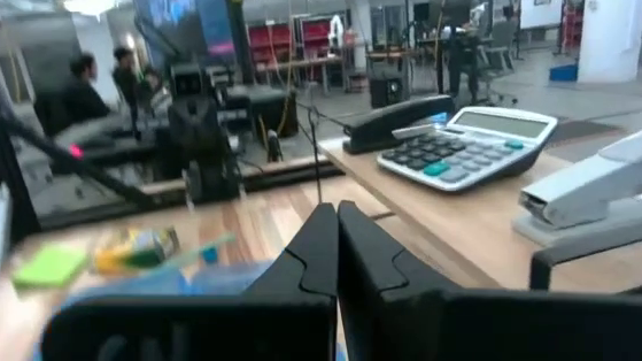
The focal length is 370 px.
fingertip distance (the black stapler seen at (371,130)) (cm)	38.5
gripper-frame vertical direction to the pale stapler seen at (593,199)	down
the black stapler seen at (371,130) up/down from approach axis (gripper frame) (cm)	8.2 down
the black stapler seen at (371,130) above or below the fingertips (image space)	above
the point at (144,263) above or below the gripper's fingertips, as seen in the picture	below
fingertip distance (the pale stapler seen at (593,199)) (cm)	22.6
